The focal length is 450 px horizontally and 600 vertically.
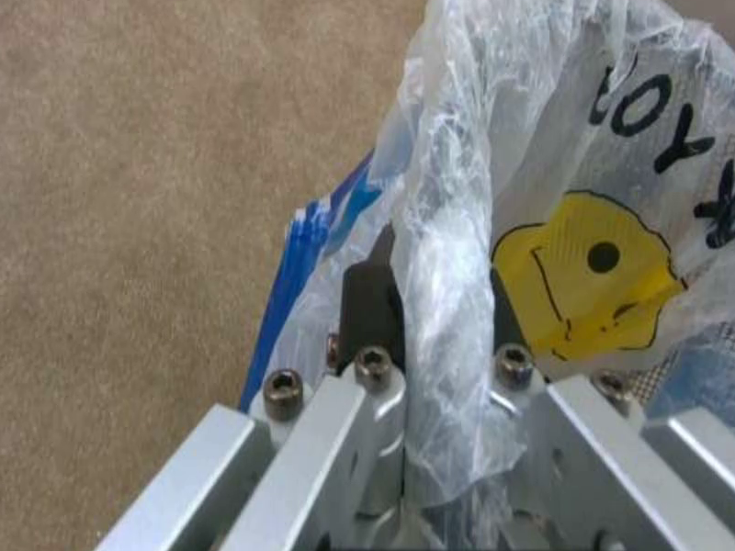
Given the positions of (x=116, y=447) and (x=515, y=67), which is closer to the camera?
(x=515, y=67)

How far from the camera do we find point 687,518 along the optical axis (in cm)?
6.1

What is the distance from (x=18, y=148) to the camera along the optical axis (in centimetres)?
42.7

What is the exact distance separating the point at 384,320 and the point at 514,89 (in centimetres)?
7.2

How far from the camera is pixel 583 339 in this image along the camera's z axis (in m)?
0.24

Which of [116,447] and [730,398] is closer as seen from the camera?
[730,398]

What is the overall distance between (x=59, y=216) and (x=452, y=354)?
0.46 metres

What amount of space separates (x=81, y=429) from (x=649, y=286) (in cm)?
42.5

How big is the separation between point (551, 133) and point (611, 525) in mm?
133

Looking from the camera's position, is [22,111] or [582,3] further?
[22,111]

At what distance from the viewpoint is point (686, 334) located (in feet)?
0.69

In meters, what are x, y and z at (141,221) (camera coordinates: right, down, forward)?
(-0.231, -0.041, 0.459)

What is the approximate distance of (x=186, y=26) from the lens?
1.828 ft

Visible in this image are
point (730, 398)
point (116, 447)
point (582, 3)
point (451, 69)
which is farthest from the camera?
point (116, 447)

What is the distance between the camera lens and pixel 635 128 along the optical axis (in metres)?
0.18

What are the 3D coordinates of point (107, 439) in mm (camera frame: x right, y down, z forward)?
(-224, 106, 391)

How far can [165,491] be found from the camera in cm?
7.0

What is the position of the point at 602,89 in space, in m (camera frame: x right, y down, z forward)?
(0.089, -0.053, 0.167)

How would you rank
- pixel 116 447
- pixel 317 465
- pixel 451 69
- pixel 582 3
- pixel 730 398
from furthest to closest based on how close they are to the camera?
pixel 116 447 > pixel 730 398 > pixel 582 3 > pixel 451 69 > pixel 317 465

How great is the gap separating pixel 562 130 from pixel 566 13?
0.04m

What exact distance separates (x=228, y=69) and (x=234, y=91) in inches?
1.00

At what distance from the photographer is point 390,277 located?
11.8 cm

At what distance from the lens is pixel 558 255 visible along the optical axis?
222mm
